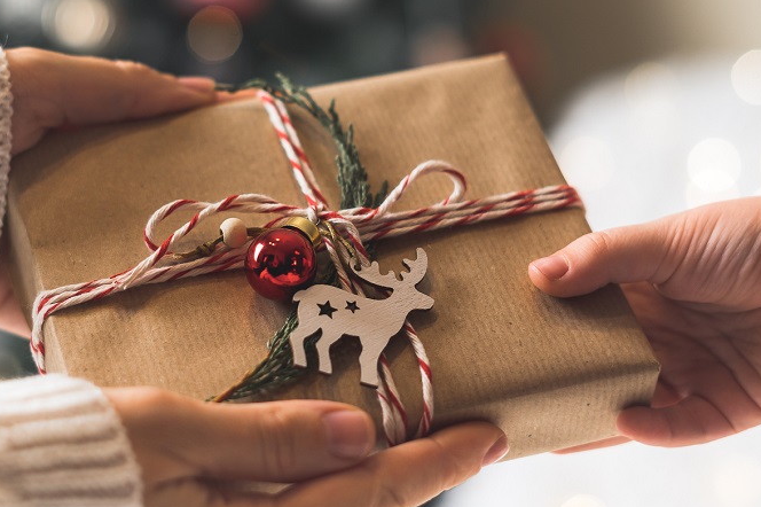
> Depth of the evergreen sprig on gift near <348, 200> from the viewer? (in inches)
22.5 inches
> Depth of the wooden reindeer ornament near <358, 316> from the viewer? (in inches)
21.2 inches
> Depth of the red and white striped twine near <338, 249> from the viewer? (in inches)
21.6 inches
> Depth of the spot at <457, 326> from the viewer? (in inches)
21.5 inches
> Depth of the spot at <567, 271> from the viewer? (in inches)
21.6 inches
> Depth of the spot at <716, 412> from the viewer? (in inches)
25.3 inches
